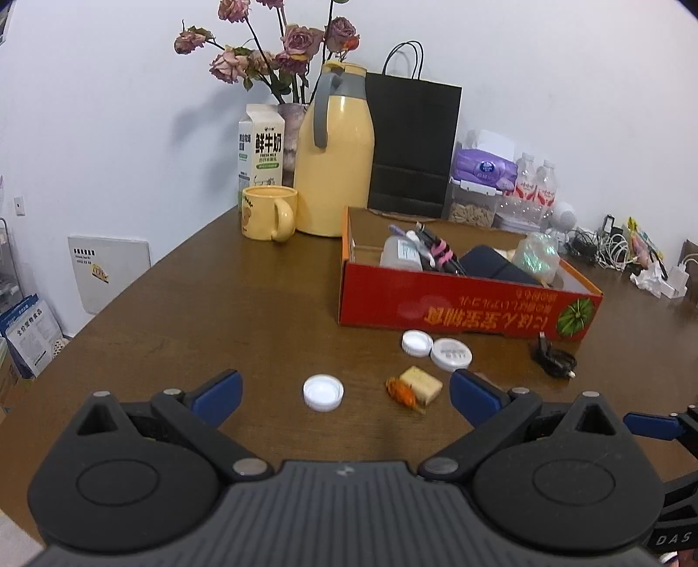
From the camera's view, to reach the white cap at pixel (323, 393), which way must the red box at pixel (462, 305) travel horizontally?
left
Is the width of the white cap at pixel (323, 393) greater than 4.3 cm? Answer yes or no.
No
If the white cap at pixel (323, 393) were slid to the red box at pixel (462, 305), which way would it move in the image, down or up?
up
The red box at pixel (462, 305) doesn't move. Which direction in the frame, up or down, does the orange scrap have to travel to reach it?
up
